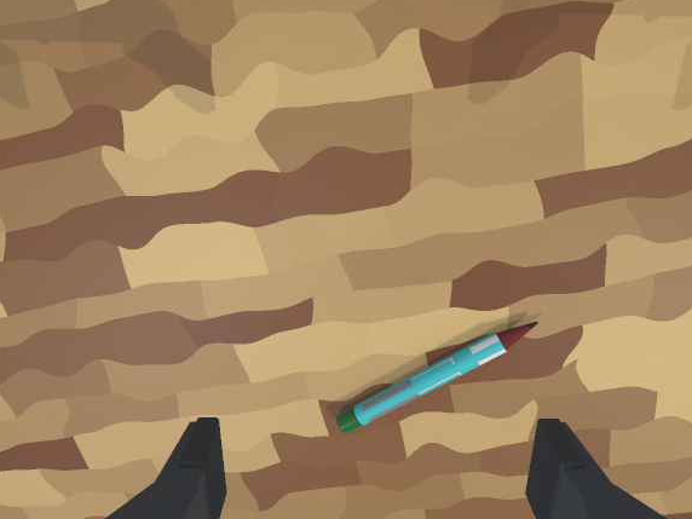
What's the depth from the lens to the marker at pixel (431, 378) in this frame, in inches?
roughly 11.4 in
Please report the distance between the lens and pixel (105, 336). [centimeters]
roughly 30.2 cm
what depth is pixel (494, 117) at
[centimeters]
roughly 25.3 cm
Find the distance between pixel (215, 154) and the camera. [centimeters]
roughly 26.5 cm
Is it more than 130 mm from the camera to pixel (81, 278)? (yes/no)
yes
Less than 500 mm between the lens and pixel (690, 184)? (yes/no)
yes
